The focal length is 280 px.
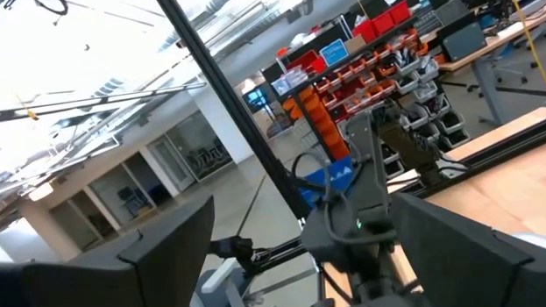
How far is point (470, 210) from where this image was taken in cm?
62.7

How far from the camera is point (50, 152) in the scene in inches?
192.43

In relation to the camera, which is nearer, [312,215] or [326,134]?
[312,215]

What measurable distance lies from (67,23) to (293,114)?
2.519 meters

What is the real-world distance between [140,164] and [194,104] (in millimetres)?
1606

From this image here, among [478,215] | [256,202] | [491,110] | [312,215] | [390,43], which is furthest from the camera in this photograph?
[256,202]

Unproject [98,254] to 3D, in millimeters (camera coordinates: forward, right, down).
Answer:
(61, -38, 22)

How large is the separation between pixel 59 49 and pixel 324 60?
297.0cm

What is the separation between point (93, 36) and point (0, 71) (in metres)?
0.958

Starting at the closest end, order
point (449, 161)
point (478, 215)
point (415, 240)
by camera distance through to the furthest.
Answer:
point (415, 240) < point (478, 215) < point (449, 161)

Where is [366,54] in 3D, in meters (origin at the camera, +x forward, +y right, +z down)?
(2.148, 0.714, -0.750)

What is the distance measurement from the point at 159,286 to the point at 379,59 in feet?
7.642

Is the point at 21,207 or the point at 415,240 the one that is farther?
the point at 21,207

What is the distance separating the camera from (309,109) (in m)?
2.712

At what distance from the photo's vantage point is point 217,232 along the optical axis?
3963 mm

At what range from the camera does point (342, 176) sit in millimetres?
2425

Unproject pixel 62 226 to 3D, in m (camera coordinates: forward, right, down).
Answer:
(5.236, -3.927, 1.367)

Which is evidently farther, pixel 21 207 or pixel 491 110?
pixel 21 207

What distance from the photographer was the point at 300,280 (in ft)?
7.037

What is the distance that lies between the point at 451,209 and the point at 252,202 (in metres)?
3.834

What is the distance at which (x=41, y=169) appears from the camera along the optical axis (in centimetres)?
486.7

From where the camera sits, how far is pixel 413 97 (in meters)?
2.141

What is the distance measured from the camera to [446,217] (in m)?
0.081
